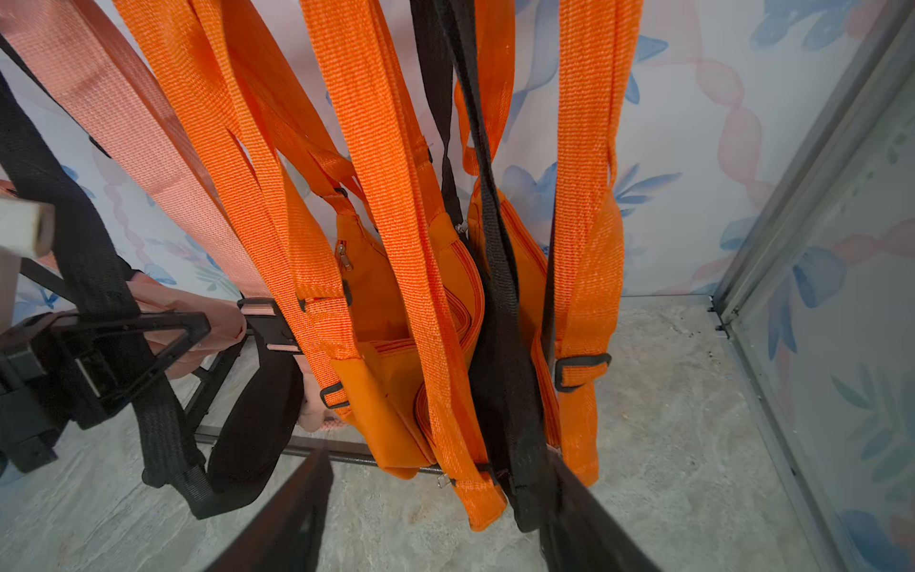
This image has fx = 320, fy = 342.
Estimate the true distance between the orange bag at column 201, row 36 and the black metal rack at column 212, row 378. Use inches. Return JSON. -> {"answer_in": 23.2}
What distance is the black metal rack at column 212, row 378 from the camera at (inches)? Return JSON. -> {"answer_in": 22.7}
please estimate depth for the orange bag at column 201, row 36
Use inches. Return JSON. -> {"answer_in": 5.6}
